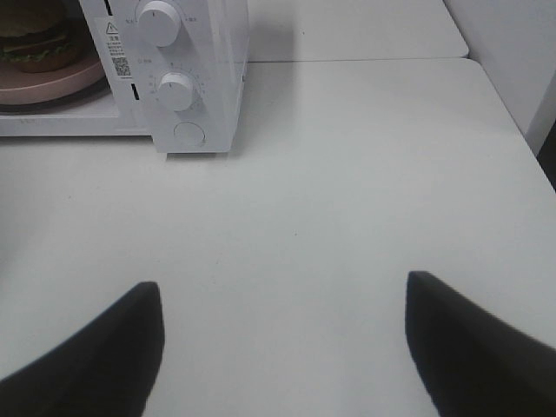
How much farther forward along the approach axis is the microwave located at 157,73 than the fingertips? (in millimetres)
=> 365
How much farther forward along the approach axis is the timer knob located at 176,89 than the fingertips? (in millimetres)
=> 355
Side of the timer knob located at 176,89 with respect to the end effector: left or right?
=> left
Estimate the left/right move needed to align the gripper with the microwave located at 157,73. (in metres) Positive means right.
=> -0.116
